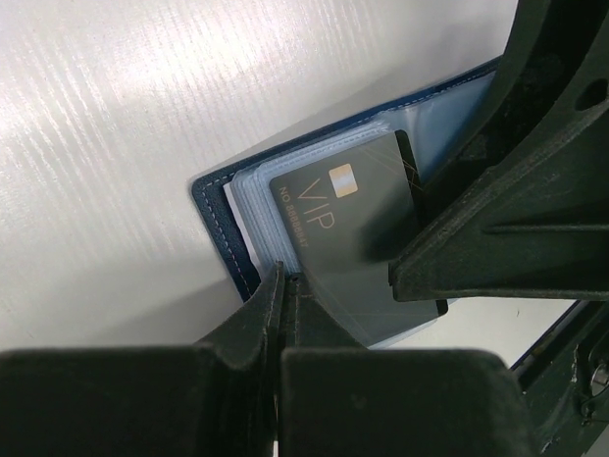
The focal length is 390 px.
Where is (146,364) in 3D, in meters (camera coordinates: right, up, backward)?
(-0.013, -0.011, -0.032)

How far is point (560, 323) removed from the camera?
0.291 m

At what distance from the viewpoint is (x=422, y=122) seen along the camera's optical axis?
145 mm

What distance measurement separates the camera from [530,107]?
0.454 ft

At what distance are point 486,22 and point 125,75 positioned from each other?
18.1cm

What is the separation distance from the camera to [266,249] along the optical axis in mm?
141

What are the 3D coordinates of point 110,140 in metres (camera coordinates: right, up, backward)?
(-0.061, 0.028, -0.121)

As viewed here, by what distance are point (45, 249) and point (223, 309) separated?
0.203ft

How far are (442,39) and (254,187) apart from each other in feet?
0.412

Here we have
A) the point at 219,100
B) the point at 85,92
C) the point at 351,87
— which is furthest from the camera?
the point at 351,87

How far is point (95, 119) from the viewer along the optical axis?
11.9 centimetres

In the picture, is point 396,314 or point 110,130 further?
point 396,314

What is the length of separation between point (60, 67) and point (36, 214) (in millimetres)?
44

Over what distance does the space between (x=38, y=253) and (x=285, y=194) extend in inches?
3.10

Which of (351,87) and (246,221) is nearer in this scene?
(246,221)

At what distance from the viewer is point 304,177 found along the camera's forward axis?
13.5 cm

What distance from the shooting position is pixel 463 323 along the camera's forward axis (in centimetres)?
22.5

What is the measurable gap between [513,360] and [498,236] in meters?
0.186

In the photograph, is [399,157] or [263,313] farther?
[399,157]

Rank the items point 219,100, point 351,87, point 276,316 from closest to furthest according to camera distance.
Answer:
point 276,316 < point 219,100 < point 351,87

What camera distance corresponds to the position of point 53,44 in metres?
0.111

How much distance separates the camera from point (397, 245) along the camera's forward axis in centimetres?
14.8

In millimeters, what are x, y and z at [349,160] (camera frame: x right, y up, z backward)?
(16, 24, -137)
